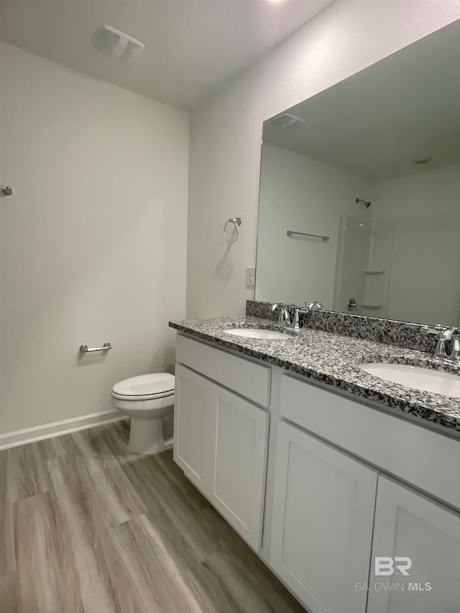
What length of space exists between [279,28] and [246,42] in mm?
192

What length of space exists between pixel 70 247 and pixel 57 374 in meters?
0.85

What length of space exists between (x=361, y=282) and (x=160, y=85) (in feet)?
6.11

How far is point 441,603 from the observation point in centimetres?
64

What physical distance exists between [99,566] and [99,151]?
2.25 meters

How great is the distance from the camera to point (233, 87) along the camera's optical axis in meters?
2.02

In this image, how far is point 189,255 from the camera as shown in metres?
2.54

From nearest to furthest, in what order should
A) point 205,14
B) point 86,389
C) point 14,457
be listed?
point 205,14
point 14,457
point 86,389

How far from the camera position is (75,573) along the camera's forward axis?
1.15 m

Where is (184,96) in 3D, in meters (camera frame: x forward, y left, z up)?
(2.23, 0.33, 1.50)

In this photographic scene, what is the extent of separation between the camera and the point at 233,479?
123 centimetres

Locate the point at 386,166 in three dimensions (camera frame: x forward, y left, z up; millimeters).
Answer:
(1309, -655, 587)

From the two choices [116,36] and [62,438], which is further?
[62,438]

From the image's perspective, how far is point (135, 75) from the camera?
1.98 m

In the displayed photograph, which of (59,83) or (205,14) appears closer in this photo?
(205,14)

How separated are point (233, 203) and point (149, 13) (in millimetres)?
999

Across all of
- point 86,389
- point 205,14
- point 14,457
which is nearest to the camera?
point 205,14

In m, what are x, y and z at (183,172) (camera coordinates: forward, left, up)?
(2.49, 0.37, 1.07)

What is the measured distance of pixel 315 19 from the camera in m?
1.50

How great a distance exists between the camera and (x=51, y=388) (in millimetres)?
2066

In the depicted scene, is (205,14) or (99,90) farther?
(99,90)

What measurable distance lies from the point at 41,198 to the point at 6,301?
0.66 m

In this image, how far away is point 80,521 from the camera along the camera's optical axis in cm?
139
